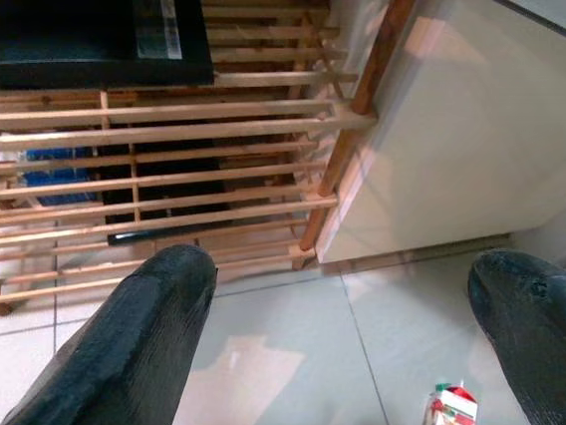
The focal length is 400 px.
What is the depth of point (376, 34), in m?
0.435
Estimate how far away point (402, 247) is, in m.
0.851
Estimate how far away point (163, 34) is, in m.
0.417
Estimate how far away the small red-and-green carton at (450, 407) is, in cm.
73.7
